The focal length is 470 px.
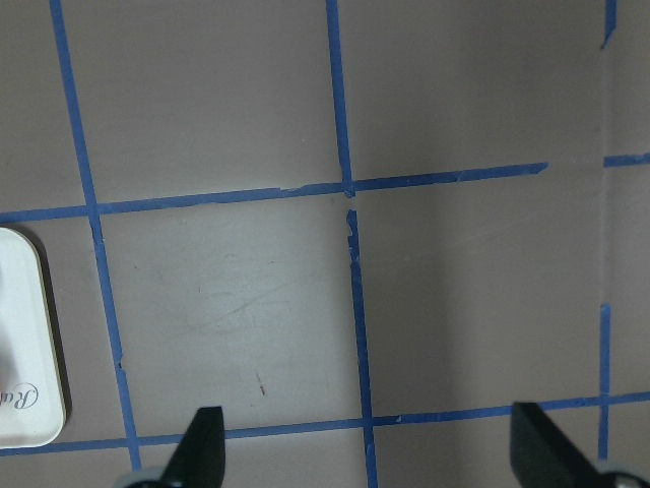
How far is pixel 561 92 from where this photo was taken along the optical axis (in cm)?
42.4

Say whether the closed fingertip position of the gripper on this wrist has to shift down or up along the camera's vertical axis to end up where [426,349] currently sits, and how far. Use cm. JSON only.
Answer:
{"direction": "down", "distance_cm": 4.5}

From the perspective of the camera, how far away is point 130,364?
0.467 meters

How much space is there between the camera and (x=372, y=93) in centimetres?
42.3

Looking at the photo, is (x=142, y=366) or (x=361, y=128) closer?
(x=361, y=128)

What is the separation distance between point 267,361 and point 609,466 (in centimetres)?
37.3

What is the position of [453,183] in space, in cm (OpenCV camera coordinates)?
(11.7, -5.8, 43.8)

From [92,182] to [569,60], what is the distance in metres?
0.446

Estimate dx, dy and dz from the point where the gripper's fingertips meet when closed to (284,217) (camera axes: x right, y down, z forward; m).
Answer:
(-0.053, -0.085, 0.283)

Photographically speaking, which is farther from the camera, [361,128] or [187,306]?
[187,306]

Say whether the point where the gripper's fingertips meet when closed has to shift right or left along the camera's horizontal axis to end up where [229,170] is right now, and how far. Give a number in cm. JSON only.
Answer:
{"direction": "left", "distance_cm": 10.4}

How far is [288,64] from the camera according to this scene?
41.9cm

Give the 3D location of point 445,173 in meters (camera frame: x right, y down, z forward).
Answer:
(0.109, -0.067, 0.436)

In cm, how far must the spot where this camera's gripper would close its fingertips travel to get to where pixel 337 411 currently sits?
33.5

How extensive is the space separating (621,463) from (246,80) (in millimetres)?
537

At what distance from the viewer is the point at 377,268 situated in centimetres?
45.2

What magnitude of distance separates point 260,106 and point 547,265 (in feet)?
1.015

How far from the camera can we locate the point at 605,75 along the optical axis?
42.2cm

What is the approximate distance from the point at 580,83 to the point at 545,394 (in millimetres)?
301

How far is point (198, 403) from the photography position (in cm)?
47.5

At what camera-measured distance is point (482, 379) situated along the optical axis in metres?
0.472

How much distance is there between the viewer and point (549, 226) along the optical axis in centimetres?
44.5

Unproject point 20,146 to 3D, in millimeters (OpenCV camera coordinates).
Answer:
(-281, -91, 430)

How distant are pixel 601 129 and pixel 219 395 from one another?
17.47 inches

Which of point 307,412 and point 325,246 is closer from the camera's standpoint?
point 325,246
